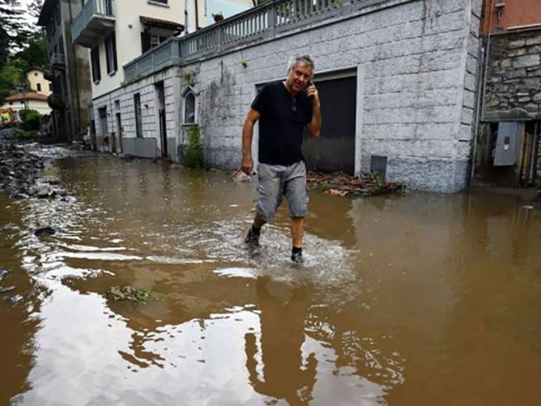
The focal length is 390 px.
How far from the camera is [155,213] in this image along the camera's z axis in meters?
5.53

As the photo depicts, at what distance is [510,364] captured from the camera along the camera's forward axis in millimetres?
1863

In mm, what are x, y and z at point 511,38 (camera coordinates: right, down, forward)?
(4069, -2764, 6439)

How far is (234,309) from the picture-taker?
252 cm

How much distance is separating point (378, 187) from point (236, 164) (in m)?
5.23

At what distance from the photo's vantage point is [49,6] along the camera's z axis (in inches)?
1214

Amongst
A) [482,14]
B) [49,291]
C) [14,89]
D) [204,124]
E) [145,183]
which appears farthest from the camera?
[14,89]

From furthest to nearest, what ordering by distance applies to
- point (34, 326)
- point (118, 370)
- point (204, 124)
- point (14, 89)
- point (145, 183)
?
point (14, 89), point (204, 124), point (145, 183), point (34, 326), point (118, 370)

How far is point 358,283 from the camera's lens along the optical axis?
291 cm

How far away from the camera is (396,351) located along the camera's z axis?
6.58 feet

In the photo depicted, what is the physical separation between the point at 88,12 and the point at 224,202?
1814 centimetres

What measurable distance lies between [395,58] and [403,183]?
2297mm

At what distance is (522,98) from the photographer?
6450 mm

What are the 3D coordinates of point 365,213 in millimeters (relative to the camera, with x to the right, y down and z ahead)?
(1322, 149, 5369)

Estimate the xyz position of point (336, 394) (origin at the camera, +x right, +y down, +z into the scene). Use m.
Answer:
(0.29, 0.84, 1.68)

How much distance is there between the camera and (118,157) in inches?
722

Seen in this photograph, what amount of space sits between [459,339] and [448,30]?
5816 millimetres

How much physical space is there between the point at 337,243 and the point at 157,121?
1306 centimetres

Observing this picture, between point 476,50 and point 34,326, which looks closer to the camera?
point 34,326

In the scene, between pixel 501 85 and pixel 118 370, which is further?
pixel 501 85

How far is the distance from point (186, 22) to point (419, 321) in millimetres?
16238

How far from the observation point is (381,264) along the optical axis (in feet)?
10.9

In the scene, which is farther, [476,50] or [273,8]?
[273,8]
